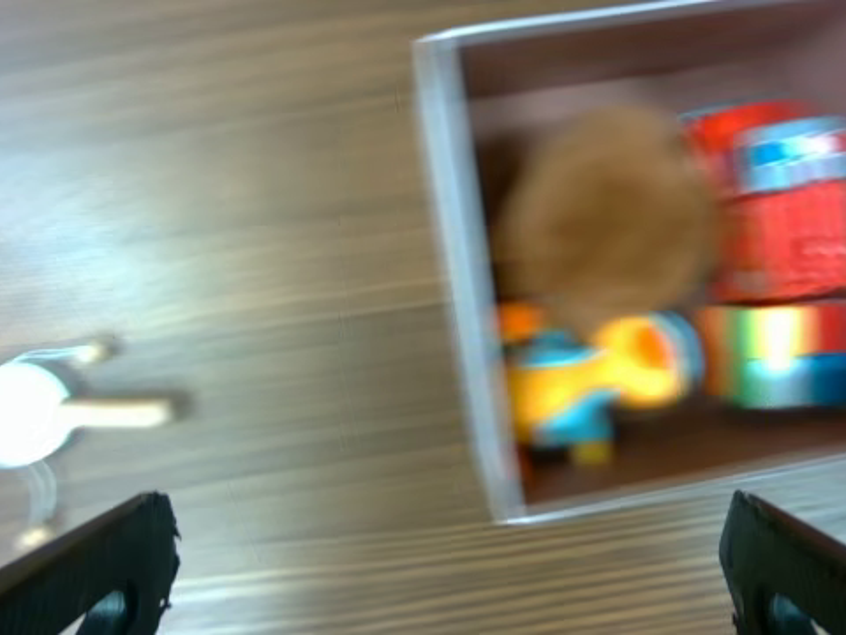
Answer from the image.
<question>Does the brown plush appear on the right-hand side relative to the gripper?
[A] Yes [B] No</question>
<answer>[A]</answer>
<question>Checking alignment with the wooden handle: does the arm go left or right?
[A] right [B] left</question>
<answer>[B]</answer>
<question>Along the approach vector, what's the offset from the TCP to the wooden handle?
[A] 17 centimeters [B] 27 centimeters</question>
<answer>[A]</answer>
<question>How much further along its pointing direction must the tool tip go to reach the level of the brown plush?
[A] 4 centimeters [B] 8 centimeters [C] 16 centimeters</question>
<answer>[C]</answer>
